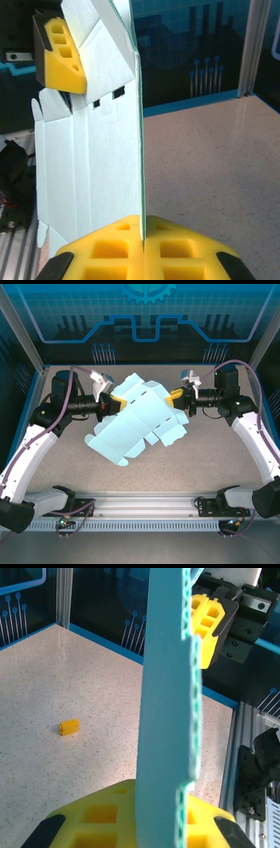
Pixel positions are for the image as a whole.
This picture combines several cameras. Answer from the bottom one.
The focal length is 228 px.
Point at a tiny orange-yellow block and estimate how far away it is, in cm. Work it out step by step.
Pixel: (69, 727)
Edges: (59, 730), (79, 724)
Apparent span = sqrt((79 - 59)**2 + (730 - 724)**2) = 21 px
Real span ~ 4.5 cm
Distance = focal length * real span / apparent span = 228 * 4.5 / 21 = 48.9 cm
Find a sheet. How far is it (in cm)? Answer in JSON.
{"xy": [168, 702], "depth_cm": 5.5}
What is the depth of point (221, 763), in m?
0.573
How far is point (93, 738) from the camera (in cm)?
53.3
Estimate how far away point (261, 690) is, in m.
0.738
